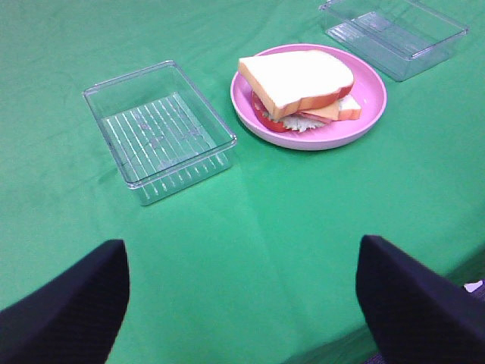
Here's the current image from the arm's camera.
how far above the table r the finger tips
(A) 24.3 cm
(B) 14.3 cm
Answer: A
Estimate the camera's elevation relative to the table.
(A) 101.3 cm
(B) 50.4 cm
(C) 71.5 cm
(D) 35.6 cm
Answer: D
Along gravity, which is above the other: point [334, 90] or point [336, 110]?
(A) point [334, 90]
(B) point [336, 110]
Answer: A
